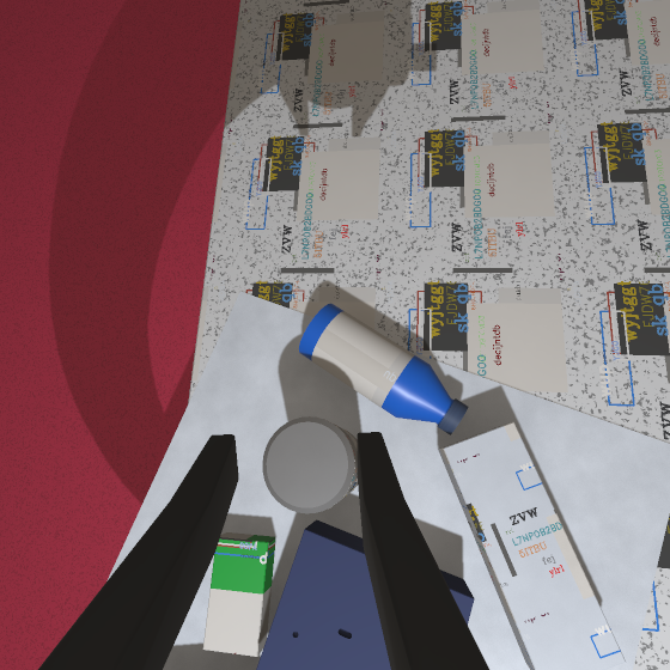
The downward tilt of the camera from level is 74°.
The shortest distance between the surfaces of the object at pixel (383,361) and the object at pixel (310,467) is 3.5 centimeters.
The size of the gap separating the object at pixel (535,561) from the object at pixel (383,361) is 0.8 centimeters.
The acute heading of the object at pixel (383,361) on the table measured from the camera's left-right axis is 35°.
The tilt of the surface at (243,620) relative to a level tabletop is 0°.
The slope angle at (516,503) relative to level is 0°.
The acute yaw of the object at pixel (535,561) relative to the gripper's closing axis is 71°.
